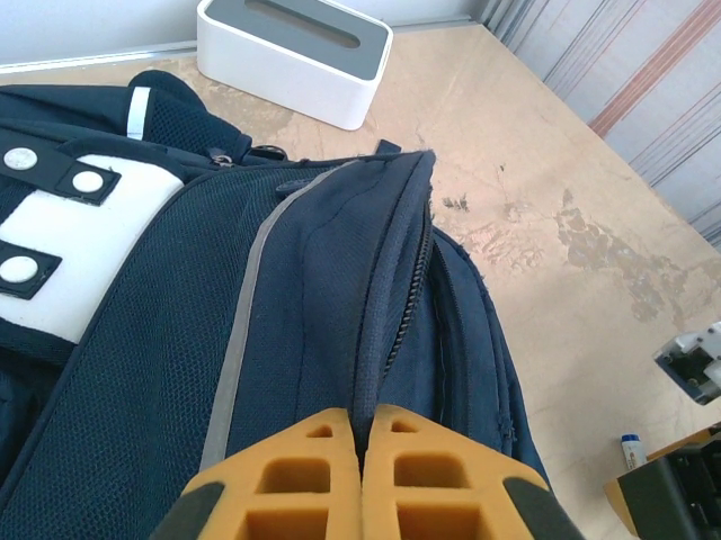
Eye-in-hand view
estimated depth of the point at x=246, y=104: 43.3 cm
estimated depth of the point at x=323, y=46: 42.0 cm
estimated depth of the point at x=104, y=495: 14.2 cm
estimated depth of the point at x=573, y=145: 58.1 cm
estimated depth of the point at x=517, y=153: 53.1 cm
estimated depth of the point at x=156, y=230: 20.0 cm
